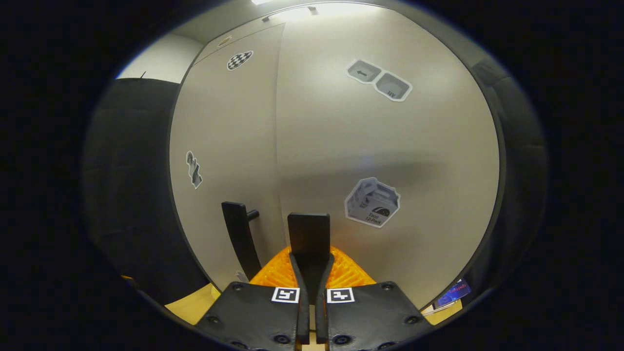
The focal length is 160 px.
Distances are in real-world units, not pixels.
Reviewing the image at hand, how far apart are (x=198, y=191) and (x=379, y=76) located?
30.3 cm

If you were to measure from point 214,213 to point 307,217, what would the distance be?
0.177 m

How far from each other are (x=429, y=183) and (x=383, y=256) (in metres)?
0.095

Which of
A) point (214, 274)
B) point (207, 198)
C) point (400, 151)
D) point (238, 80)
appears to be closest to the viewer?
point (400, 151)

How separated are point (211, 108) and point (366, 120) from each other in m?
0.222

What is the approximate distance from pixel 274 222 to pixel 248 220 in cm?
2.9

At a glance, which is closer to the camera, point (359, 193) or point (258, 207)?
point (359, 193)

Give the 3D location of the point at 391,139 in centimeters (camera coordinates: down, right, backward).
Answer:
(-3.9, 6.7, -11.8)

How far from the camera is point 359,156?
0.129 m

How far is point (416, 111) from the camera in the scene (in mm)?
106

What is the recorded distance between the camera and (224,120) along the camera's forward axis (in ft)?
0.568

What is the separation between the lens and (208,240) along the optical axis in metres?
0.220

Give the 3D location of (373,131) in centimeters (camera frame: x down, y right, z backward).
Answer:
(-4.6, 5.2, -12.2)

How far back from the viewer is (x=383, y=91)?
112 millimetres

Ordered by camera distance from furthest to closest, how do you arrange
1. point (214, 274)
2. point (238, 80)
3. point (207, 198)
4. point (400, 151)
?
point (214, 274) > point (207, 198) > point (238, 80) > point (400, 151)

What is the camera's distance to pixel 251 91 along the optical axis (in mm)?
155

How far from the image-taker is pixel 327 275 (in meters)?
0.086

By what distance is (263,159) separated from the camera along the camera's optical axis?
159 mm

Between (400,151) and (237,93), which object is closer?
(400,151)

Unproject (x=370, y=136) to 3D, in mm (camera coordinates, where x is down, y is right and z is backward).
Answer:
(-42, 50, -123)

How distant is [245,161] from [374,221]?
154 millimetres

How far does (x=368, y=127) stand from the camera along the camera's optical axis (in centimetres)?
12.3

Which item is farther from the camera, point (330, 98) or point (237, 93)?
point (237, 93)
